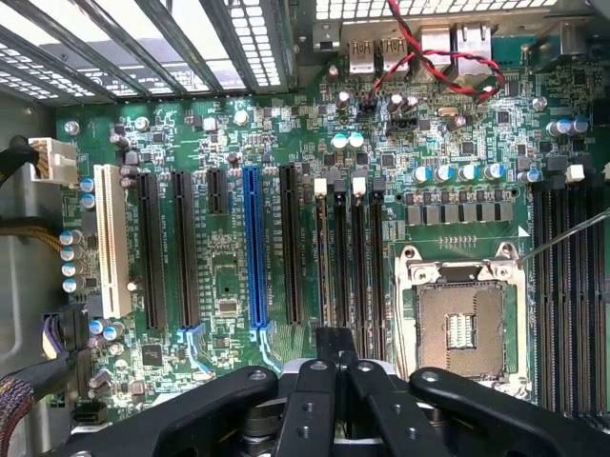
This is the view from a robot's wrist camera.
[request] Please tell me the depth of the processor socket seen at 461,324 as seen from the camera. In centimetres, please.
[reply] The estimated depth of the processor socket seen at 461,324 from the camera is 21.6 centimetres.
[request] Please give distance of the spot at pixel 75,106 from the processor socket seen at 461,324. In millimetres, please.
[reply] Taking depth into account, the spot at pixel 75,106 and the processor socket seen at 461,324 are 259 millimetres apart.
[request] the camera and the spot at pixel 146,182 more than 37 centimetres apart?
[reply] no
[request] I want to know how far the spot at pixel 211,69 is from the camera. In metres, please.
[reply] From the viewpoint of this photo, the spot at pixel 211,69 is 0.182 metres away.
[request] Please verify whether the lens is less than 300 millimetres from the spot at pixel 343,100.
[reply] yes
